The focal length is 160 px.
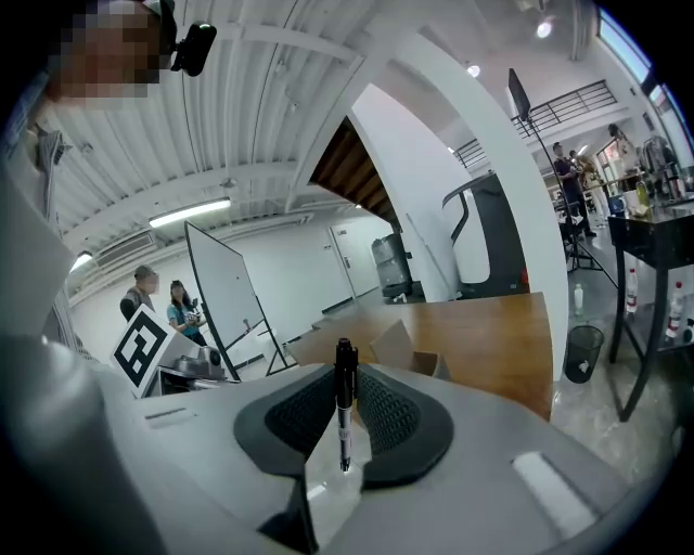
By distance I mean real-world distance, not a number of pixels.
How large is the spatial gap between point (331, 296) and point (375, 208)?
2179 millimetres

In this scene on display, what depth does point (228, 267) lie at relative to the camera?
1350 mm

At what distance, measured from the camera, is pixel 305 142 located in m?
1.701

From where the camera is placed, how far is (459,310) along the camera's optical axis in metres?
0.523

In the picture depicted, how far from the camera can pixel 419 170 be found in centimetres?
159.1

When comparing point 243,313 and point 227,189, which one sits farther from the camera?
point 227,189

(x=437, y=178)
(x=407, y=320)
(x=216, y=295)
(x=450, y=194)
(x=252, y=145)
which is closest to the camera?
(x=407, y=320)

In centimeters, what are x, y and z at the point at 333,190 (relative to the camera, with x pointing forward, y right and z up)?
(263.4, -25.1, 155.6)

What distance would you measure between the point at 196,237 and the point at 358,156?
2.287 m

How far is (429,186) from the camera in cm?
163.3

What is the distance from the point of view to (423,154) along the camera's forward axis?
180.2 cm

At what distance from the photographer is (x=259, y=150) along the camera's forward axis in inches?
63.67

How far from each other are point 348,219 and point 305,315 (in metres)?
2.778

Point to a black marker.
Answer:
(344, 418)

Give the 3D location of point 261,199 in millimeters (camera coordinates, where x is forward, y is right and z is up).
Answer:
(2514, -1505, 1397)

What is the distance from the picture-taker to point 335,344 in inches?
26.28

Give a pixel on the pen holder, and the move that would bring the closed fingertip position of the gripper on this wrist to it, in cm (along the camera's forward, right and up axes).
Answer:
(418, 355), offset (13.9, 12.3, -7.1)

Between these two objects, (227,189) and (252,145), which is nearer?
(252,145)

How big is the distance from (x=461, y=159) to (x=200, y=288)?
7.811 m
